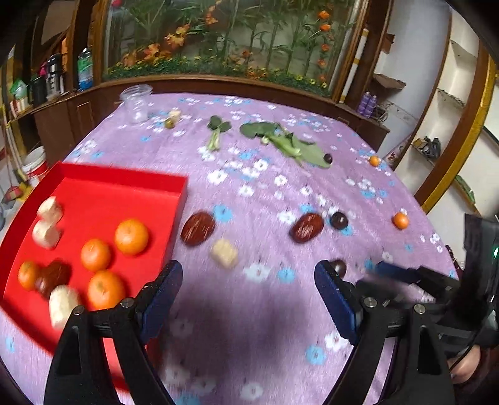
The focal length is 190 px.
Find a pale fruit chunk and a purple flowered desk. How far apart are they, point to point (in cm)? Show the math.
Pale fruit chunk: at (225, 253), depth ≈ 17.2 cm
Purple flowered desk: at (265, 174), depth ≈ 31.2 cm
Offset in the image plane ≈ 10.9 cm
Depth offset = 31.2 - 17.2 = 14.0 cm
Straight-line distance = sqrt(offset in the image plane^2 + depth offset^2) = sqrt(10.9^2 + 14.0^2) = 17.7 cm
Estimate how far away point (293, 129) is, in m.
0.493
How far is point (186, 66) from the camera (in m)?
0.965
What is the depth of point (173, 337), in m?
0.129
